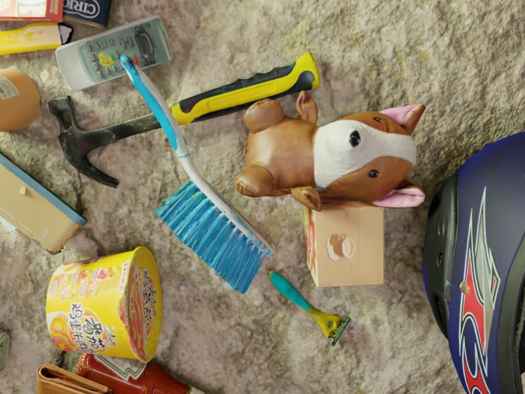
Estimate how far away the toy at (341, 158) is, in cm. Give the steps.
Edges: (235, 176), (424, 198)
True size across the line of sight ≈ 21.0 cm
Size in the image = √((424 - 235)² + (198 - 176)²) = 190 px
Focal length ≈ 550 px
Distance = focal length · true size / size in the image = 550 · 21.0 / 190 = 60.8 cm
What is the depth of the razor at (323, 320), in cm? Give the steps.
Edges: (267, 273), (348, 323)
True size across the line of sight ≈ 12.3 cm
Size in the image = √((348 - 267)² + (323 - 273)²) = 95 px
Distance = focal length · true size / size in the image = 550 · 12.3 / 95 = 71.2 cm
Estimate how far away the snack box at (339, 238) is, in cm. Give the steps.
Edges: (344, 201), (344, 286)
True size across the line of sight ≈ 10.1 cm
Size in the image = 286 - 201 = 85 px
Distance = focal length · true size / size in the image = 550 · 10.1 / 85 = 65.4 cm
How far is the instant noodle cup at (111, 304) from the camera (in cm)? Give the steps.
Edges: (45, 304), (162, 304)
True size across the line of sight ≈ 14.5 cm
Size in the image = 162 - 45 = 117 px
Distance = focal length · true size / size in the image = 550 · 14.5 / 117 = 68.2 cm
